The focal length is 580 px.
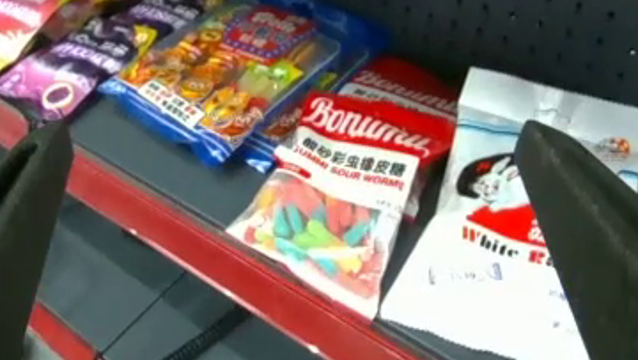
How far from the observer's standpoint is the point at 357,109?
0.494 metres

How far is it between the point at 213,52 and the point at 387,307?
0.301 m

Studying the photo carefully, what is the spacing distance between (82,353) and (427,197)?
61.5cm

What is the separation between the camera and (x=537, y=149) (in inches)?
4.97

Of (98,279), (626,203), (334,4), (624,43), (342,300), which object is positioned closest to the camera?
(626,203)

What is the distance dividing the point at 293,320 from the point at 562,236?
0.338 meters

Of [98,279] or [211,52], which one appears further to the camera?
[98,279]

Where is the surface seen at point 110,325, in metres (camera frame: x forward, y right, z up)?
(0.852, -0.311, -0.219)

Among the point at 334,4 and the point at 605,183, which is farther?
the point at 334,4

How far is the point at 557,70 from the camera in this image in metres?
0.554

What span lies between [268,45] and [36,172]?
19.27 inches

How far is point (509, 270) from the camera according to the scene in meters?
0.412

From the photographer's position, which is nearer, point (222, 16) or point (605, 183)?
point (605, 183)

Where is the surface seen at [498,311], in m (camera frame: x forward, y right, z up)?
(0.401, 0.116, -0.086)

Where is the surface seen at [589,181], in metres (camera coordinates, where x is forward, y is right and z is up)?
(0.113, 0.049, 0.000)

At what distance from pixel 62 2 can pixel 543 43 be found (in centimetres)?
49.9

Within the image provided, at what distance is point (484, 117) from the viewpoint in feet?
1.581

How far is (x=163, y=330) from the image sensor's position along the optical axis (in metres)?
0.848

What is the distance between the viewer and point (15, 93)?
0.552m

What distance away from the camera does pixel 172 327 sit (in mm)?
852

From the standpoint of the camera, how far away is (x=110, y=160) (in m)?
0.508

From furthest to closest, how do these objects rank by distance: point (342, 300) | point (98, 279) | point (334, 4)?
point (98, 279), point (334, 4), point (342, 300)

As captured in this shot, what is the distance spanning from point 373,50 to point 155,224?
0.951 feet
